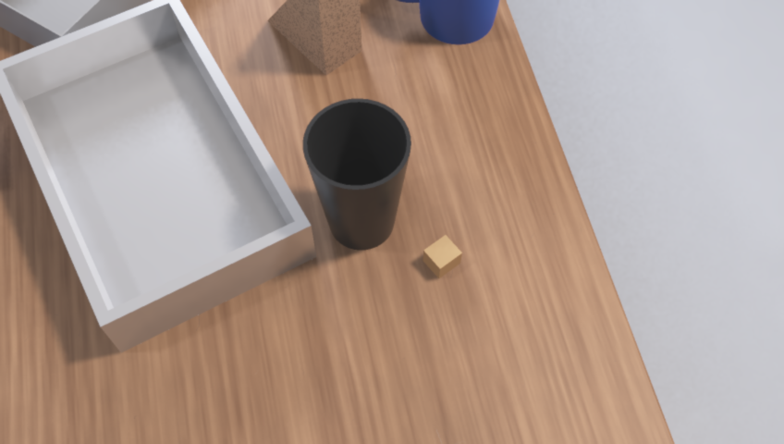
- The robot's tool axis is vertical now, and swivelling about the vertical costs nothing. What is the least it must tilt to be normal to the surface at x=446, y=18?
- Around 87°
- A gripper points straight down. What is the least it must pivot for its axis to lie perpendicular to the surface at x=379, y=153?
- Around 84°
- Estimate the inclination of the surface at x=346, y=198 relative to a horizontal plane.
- Around 84°
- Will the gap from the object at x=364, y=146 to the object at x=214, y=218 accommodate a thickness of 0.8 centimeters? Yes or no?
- Yes
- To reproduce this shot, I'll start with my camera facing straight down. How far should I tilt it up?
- Around 28°
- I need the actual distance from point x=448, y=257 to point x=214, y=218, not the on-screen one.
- Around 18.3 centimeters
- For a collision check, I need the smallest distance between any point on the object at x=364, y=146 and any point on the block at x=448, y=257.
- Around 3.1 centimeters
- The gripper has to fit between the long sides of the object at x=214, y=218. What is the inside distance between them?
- Around 14.1 centimeters
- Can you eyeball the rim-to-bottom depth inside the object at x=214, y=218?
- Around 4.3 centimeters
